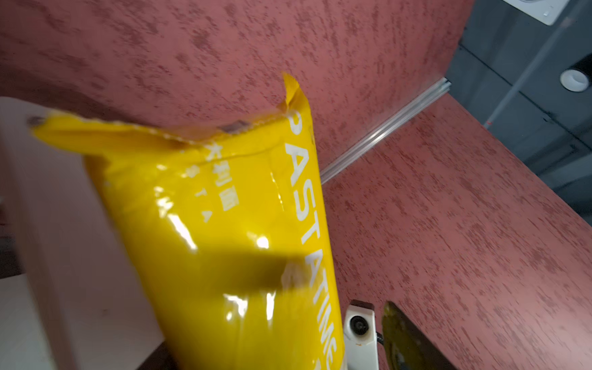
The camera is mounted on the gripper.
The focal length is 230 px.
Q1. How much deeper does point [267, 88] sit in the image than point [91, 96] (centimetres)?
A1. About 12.5 cm further away.

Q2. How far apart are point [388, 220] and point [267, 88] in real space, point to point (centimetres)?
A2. Roughly 58.7 cm.

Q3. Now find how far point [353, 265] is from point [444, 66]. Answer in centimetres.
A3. About 66.2 cm.

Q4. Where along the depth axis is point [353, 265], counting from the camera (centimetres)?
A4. It's roughly 79.2 cm from the lens.

